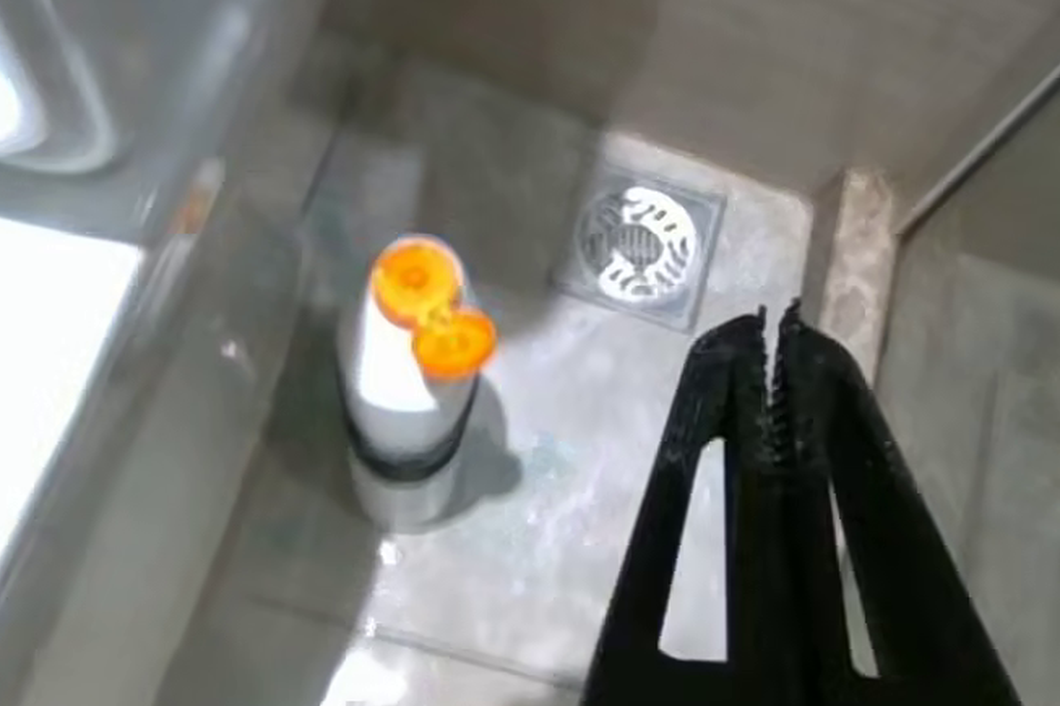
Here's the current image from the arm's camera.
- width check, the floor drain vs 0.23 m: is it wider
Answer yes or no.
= No.
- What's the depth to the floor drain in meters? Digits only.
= 0.704
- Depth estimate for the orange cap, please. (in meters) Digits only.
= 0.380
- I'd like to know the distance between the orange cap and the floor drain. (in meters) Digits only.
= 0.341
